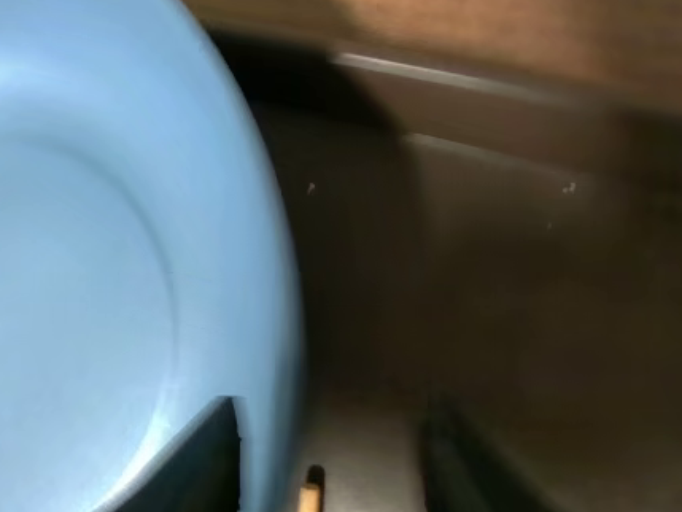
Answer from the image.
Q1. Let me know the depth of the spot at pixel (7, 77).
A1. 139 mm

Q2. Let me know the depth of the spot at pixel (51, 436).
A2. 135 mm

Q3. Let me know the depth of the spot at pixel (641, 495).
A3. 113 mm

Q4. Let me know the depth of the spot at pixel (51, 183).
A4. 143 mm

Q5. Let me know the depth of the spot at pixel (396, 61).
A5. 120 mm

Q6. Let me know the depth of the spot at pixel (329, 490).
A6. 124 mm

